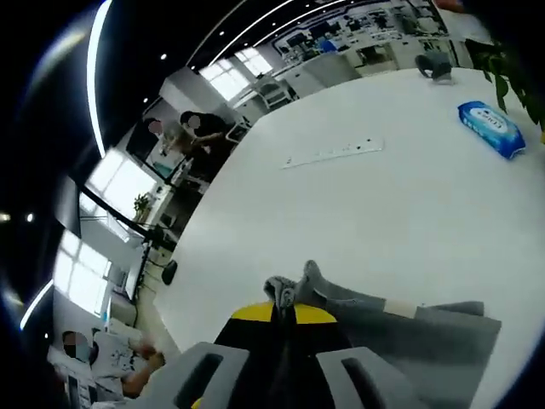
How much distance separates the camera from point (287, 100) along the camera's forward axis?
230.2 cm

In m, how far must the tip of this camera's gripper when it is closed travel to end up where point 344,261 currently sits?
0.141

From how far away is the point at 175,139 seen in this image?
187.9cm

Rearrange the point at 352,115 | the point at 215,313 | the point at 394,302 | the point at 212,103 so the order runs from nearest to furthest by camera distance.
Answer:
the point at 394,302, the point at 215,313, the point at 352,115, the point at 212,103

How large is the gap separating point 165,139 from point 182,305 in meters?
2.221

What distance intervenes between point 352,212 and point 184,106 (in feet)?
13.943

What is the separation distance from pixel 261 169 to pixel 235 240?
0.258m

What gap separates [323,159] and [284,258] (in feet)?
0.821

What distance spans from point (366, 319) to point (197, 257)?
1.623 ft

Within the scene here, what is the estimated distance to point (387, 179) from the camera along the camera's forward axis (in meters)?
0.268

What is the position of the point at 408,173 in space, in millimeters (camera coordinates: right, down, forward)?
(222, -78, 246)

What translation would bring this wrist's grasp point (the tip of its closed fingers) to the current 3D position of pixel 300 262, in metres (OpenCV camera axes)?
(0.022, 0.017, 0.159)

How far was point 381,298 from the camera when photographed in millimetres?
178

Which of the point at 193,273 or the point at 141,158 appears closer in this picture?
the point at 193,273

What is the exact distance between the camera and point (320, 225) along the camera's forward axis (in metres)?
0.305

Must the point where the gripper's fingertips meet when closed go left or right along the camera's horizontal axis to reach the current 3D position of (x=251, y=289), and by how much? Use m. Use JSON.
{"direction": "left", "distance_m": 0.064}

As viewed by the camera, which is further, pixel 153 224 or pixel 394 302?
pixel 153 224

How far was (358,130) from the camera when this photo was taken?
0.388 metres

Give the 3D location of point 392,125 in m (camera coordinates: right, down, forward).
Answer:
(0.269, -0.221, 0.324)

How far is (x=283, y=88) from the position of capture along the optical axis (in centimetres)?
214.1

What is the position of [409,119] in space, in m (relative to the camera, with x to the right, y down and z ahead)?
(0.312, -0.239, 0.301)

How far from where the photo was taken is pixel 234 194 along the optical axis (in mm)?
582

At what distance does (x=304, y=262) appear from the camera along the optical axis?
0.927 ft

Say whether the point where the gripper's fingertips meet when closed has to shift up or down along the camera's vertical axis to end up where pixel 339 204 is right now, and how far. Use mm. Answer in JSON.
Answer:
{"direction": "up", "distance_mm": 81}

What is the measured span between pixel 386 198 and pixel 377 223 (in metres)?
0.048

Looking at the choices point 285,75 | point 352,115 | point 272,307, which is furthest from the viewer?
point 285,75

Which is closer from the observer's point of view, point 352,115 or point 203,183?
point 352,115
